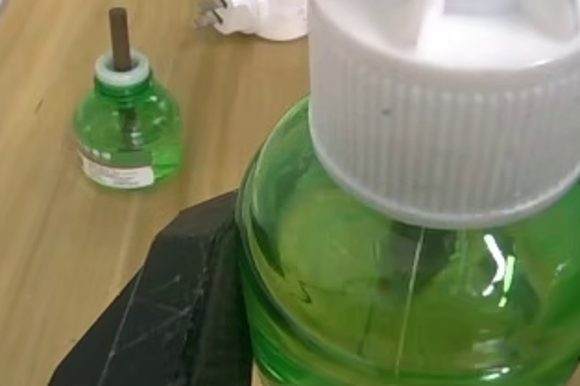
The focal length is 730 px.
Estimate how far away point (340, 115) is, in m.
0.063
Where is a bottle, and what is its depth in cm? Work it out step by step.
Pixel: (128, 120)
Edge pixels: (78, 108), (167, 91)
Size in the image = √((167 − 78)² + (108 − 91)²) = 91 px
Actual size ≈ 3.5 cm
Distance = focal length × actual size / size in the image = 730 × 3.5 / 91 = 28.1 cm
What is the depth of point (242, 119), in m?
0.353
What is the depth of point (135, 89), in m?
0.278
